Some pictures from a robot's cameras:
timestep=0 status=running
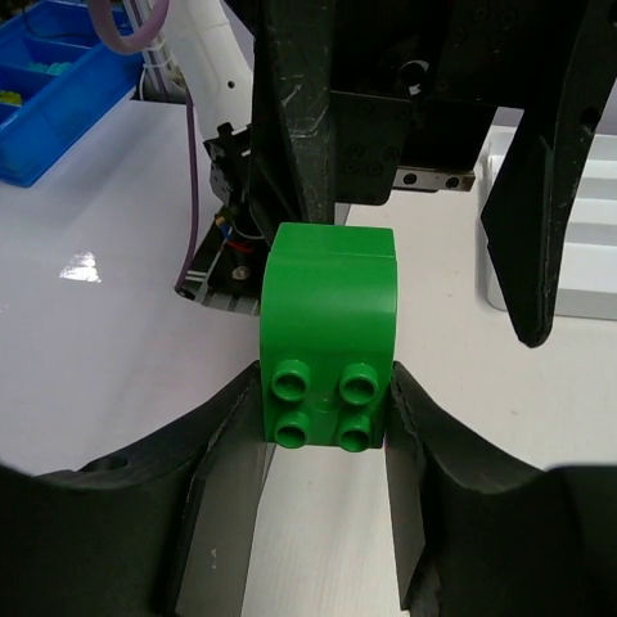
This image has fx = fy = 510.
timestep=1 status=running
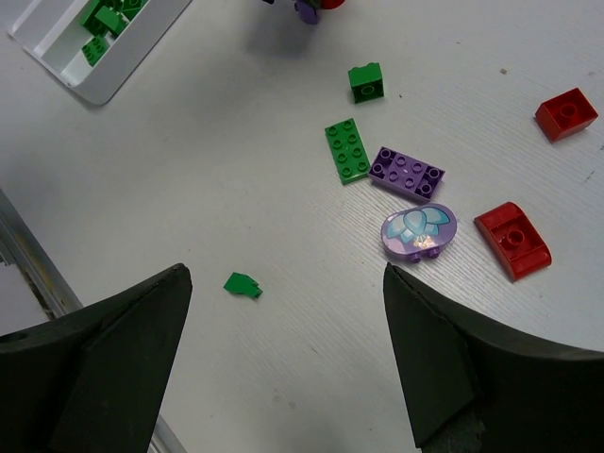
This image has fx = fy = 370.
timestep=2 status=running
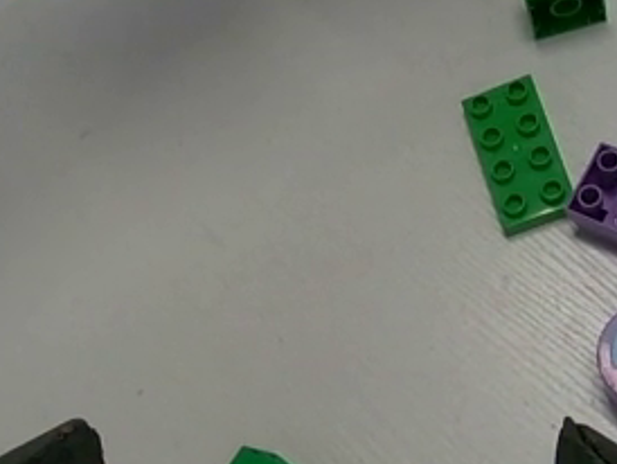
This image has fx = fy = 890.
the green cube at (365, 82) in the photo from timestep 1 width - 3.2 centimetres
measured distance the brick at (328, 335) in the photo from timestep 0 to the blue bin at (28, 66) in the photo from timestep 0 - 98.9 centimetres
